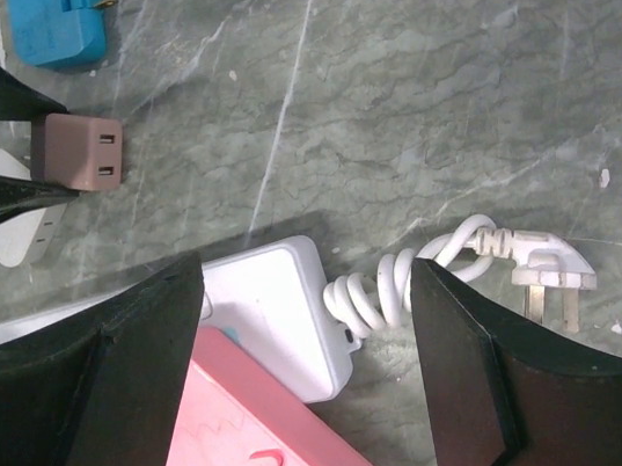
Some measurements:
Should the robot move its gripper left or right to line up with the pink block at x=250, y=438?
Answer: left
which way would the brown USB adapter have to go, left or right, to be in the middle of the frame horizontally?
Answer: right
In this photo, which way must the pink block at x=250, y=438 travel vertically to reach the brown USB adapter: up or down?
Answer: up
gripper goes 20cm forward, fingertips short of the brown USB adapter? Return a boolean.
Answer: false
